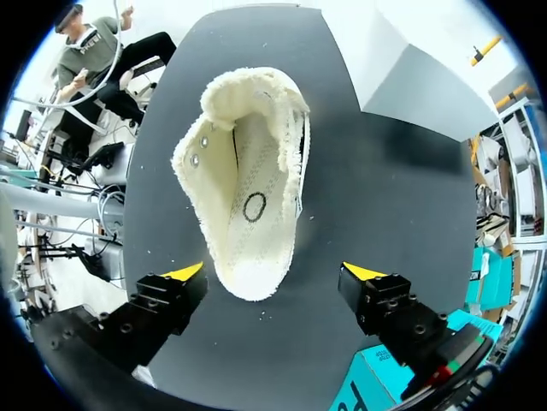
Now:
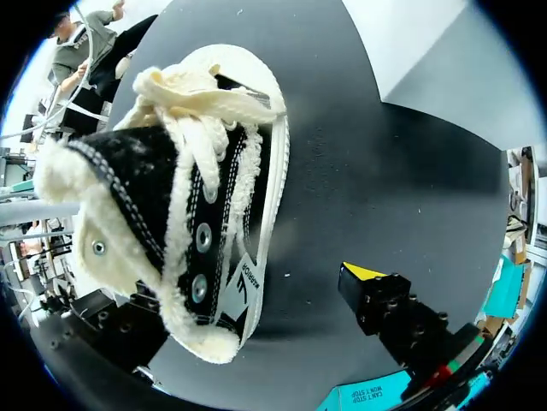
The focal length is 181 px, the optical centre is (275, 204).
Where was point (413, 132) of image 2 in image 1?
[382, 129]
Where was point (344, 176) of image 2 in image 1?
[341, 153]
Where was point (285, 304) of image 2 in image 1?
[310, 245]
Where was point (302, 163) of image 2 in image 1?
[316, 144]
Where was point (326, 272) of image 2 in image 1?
[338, 216]
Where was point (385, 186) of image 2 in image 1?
[367, 159]
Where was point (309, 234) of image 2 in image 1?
[324, 187]
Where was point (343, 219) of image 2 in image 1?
[344, 178]
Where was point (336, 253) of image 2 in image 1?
[343, 201]
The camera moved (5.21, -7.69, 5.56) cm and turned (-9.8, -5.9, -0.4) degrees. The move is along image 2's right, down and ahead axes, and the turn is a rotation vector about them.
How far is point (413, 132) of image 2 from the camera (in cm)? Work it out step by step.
Match in image 1: (382, 129)
Lens distortion: too large to triangulate
Depth ≈ 12.2 cm
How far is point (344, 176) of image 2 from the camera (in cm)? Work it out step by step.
Match in image 1: (341, 153)
Lens distortion: too large to triangulate
Depth ≈ 13.3 cm
